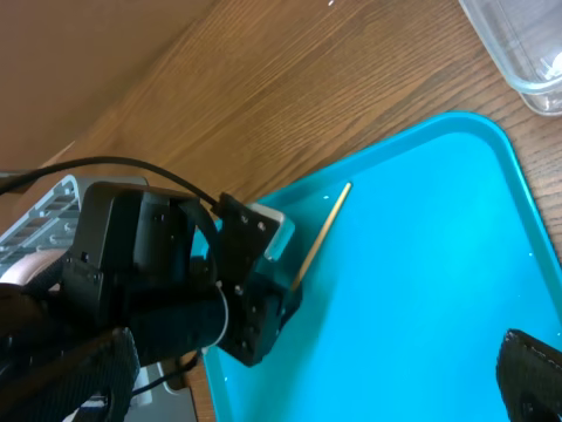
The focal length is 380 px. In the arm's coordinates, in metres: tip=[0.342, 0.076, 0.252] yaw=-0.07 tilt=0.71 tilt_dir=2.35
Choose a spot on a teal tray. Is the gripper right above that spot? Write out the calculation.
Teal tray: at (433, 274)
Where the gripper would land: (488, 257)
Error right in the image ≈ -0.045 m
Error up in the image ≈ -0.019 m
Image right, in the arm's axes = (cos(yaw), sin(yaw)) = (cos(-0.07), sin(-0.07)) = (0.998, -0.070)
Image up, in the arm's axes = (-sin(yaw), cos(yaw)) = (0.070, 0.998)
Move = error right × image right + error up × image up = -0.045 × (0.998, -0.070) + (-0.019) × (0.070, 0.998) = (-0.046, -0.016) m
Target = tip + move = (0.342, 0.076) + (-0.046, -0.016) = (0.296, 0.060) m
Distance to move = √((-0.046)² + (-0.016)²) = 0.049 m
Lined up (within 0.02 m)? 0.049 ≥ 0.02, so no
